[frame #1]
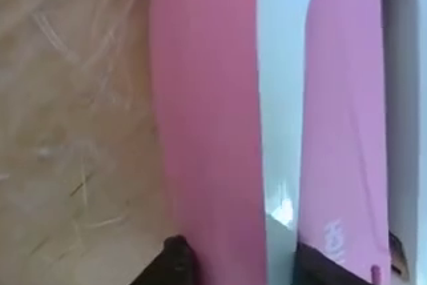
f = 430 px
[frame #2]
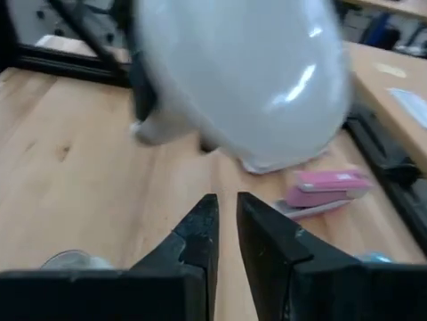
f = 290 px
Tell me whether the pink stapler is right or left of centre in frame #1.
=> Right
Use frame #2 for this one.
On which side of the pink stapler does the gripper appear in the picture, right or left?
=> Left
